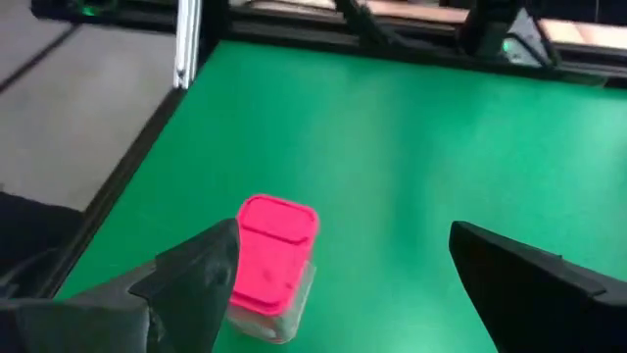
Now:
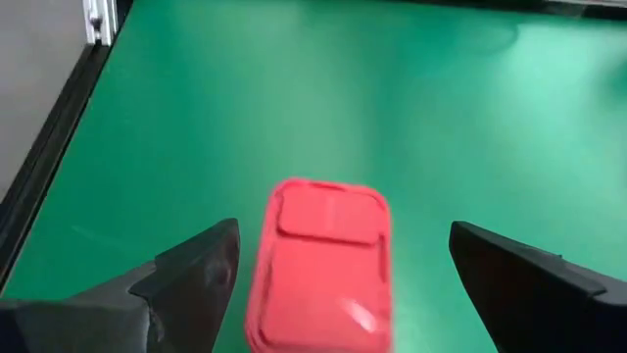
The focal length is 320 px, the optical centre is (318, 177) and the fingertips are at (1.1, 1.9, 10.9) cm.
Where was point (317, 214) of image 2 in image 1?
[268, 218]
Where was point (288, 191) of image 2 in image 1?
[254, 202]
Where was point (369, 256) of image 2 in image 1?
[292, 250]
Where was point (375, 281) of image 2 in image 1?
[292, 266]
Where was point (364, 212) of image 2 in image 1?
[298, 222]
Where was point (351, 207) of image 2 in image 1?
[290, 217]
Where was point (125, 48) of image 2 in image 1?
[199, 91]
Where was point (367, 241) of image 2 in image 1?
[293, 240]
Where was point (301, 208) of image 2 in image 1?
[259, 213]
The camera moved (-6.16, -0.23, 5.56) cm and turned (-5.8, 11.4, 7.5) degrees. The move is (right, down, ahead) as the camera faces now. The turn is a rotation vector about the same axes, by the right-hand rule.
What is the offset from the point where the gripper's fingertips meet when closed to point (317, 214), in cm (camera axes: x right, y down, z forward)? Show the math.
Same point in image 1: (268, 218)
Lens distortion: small
With the camera's turn undone = (268, 218) rotated by (5.8, -11.4, -7.5) degrees = (205, 197)
Shift in x = 205 - 317 = -112 px
Pixels from centre = 205 - 318 = -113 px
Depth = (focal length * move right - pixels from centre * move ahead) / shift = (320 * (-6.16) - (-113) * 5.56) / (-112) = (-1971.2 - (-628.28)) / (-112) = -1342.92 / (-112) = 12.0 cm
Right of the camera = (x - centre x) * depth / focal length = (317 - 318) * 12.0 / 320 = 0.0 cm
Down from the camera = (y - centre y) * depth / focal length = (214 - 177) * 12.0 / 320 = 1.4 cm
From the fingertips = (right, down, depth) - fingertips = (0.0, 1.4, 12.0) - (1.1, 1.9, 10.9) = (-1.1, -0.5, 1.1) cm
Between the fingers? maybe
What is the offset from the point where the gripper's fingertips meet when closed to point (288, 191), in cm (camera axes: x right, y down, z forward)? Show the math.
Same point in image 1: (254, 202)
Lens distortion: small
With the camera's turn undone = (254, 202) rotated by (5.8, -11.4, -7.5) degrees = (187, 183)
Shift in x = 187 - 288 = -101 px
Pixels from centre = 187 - 318 = -131 px
Depth = (focal length * move right - pixels from centre * move ahead) / shift = (320 * (-6.16) - (-131) * 5.56) / (-101) = (-1971.2 - (-728.36)) / (-101) = -1242.84 / (-101) = 12.3 cm
Right of the camera = (x - centre x) * depth / focal length = (288 - 318) * 12.3 / 320 = -1.2 cm
Down from the camera = (y - centre y) * depth / focal length = (191 - 177) * 12.3 / 320 = 0.5 cm
From the fingertips = (right, down, depth) - fingertips = (-1.2, 0.5, 12.3) - (1.1, 1.9, 10.9) = (-2.3, -1.4, 1.4) cm
Between the fingers? no
